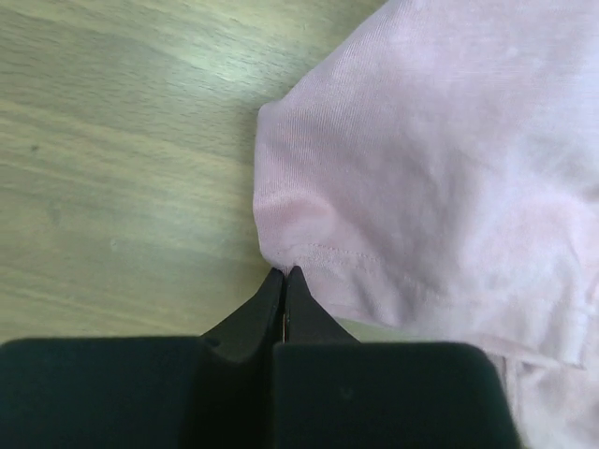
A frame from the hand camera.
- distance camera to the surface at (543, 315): 16.6 centimetres.
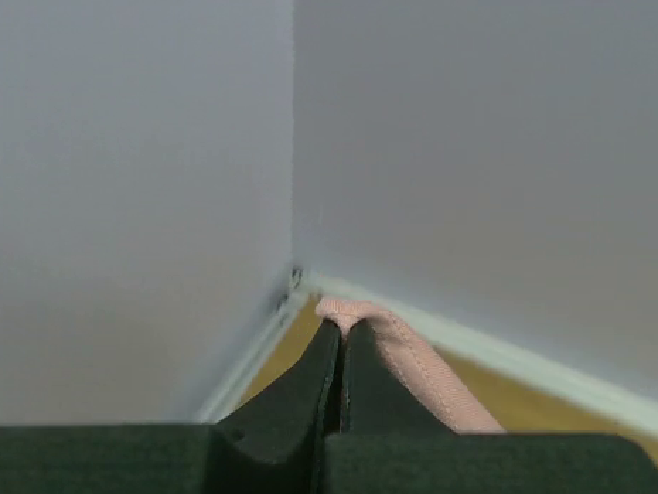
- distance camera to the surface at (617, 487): 2.9 centimetres.
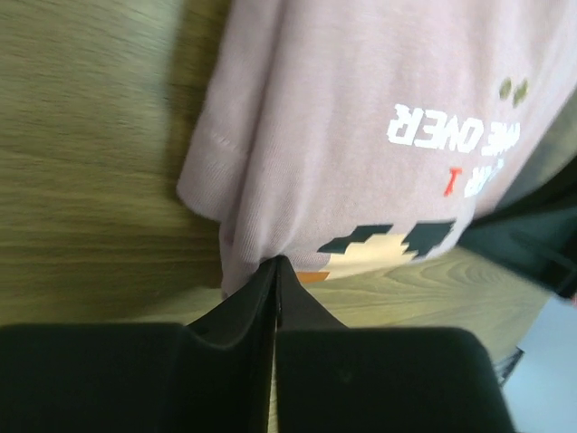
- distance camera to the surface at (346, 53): 11.1 centimetres.
